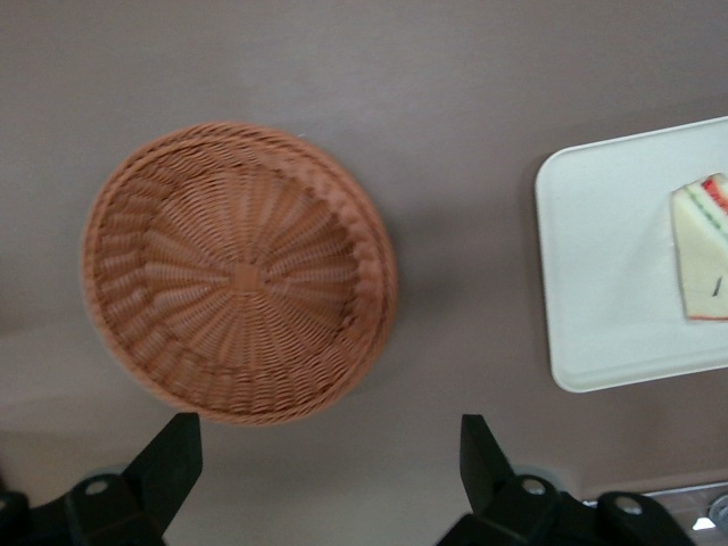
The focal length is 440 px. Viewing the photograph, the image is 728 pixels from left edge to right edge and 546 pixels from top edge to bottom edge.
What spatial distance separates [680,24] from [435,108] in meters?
0.229

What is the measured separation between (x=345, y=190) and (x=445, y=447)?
1.081 ft

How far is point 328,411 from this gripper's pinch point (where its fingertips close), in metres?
0.360

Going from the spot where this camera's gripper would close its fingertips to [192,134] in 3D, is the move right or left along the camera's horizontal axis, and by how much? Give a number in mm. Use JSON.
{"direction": "left", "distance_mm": 134}

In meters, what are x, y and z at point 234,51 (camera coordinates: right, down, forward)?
(-0.121, -0.209, 0.403)

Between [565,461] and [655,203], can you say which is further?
[565,461]

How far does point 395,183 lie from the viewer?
435 millimetres

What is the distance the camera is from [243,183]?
16.67 inches

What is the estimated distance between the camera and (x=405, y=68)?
0.407m

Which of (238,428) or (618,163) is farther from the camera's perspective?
(238,428)

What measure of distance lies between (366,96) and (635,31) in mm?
249

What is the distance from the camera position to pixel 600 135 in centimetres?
42.2

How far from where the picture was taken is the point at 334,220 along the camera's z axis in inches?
16.95

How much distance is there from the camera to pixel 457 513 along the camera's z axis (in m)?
0.548

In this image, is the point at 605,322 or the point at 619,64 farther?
the point at 605,322

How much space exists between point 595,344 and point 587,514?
431 millimetres

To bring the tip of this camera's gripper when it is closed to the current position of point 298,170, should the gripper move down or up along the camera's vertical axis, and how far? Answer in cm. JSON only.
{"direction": "up", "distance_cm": 15.1}

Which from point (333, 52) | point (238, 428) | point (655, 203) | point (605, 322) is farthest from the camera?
point (238, 428)

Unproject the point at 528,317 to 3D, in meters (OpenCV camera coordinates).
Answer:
(0.174, 0.042, 0.475)

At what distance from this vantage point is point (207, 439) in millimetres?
519

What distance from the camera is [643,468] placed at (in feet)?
1.733

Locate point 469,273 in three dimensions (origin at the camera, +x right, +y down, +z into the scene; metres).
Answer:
(0.107, -0.006, 0.461)

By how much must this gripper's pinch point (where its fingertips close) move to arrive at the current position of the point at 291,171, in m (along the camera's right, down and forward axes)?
(-0.058, -0.152, 0.245)

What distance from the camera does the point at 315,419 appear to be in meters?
0.510

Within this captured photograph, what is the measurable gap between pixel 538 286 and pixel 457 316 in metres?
0.090

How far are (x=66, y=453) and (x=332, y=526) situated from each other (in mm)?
334

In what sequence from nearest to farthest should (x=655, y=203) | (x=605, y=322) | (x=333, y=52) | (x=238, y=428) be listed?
(x=333, y=52) → (x=655, y=203) → (x=605, y=322) → (x=238, y=428)
